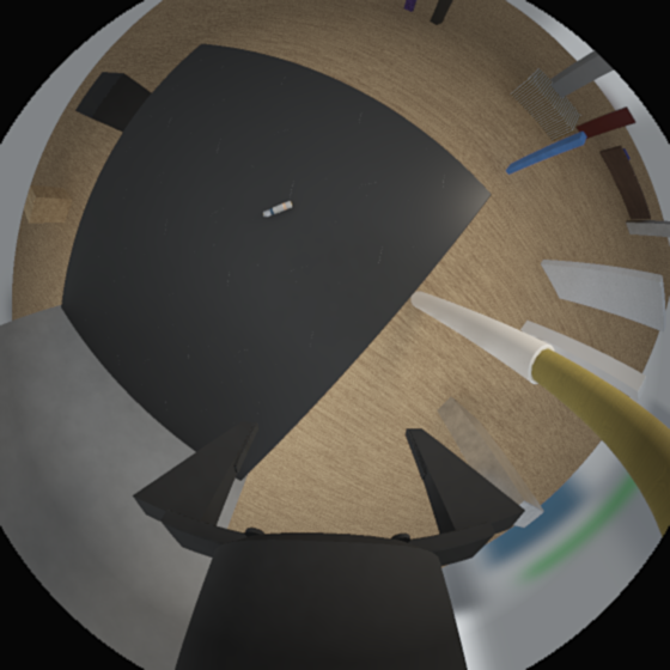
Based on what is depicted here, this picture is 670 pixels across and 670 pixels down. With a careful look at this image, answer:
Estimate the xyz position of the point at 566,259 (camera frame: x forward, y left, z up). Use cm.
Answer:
(110.6, -170.1, 55.8)

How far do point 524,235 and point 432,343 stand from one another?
3.165ft

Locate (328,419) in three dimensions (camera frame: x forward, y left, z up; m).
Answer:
(1.466, 0.042, -0.539)

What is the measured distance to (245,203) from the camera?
31.9 centimetres

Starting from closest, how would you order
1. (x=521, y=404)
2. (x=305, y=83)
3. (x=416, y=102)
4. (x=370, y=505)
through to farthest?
(x=305, y=83), (x=416, y=102), (x=521, y=404), (x=370, y=505)

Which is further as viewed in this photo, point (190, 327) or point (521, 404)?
point (521, 404)

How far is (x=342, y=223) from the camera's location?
0.328m

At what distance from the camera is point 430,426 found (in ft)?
4.850

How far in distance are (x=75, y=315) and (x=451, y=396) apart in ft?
6.095

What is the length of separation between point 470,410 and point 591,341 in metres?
1.472

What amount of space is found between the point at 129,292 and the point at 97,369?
0.257m

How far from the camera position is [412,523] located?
6.140 ft

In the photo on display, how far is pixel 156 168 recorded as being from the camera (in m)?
0.289

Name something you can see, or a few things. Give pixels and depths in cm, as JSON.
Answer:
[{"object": "battery", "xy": [278, 208], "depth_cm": 31.3}]

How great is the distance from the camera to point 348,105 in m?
0.265

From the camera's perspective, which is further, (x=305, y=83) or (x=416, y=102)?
(x=416, y=102)

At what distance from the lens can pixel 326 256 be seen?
0.343 metres

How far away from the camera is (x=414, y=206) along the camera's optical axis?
31.6 centimetres
